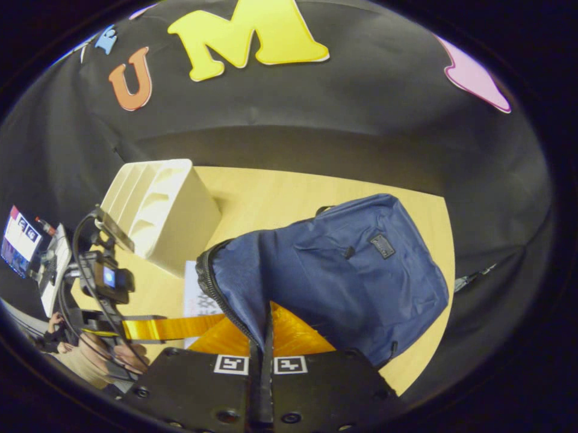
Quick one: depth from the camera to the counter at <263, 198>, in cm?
~48.0 centimetres.

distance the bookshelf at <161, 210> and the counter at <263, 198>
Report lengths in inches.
~9.7 inches.

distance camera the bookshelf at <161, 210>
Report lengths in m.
~0.324 metres.

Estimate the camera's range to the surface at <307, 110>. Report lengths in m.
~0.343 metres.

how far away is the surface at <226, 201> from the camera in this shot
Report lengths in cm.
~49.8 centimetres.

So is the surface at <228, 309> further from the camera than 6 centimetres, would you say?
Yes.

